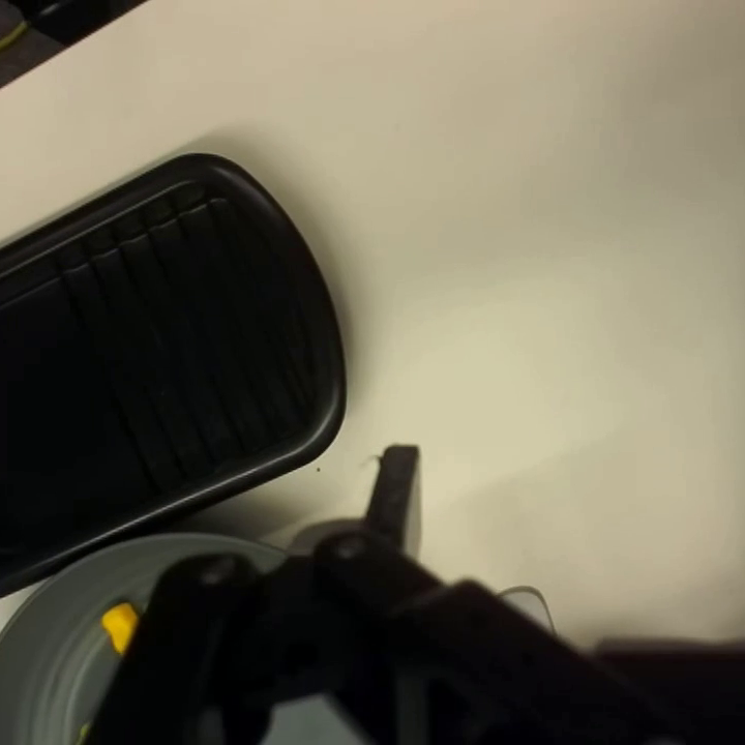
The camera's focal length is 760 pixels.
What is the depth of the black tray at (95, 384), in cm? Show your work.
Actual size ≈ 15.2 cm
Edge pixels: (23, 238), (164, 520)
Size in pixels = √((164 - 23)² + (520 - 238)²) = 315 px
Depth = focal length × actual size / size in pixels = 760 × 15.2 / 315 = 36.7 cm
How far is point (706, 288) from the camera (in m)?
0.350
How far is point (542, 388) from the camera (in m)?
0.364
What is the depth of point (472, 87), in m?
0.360
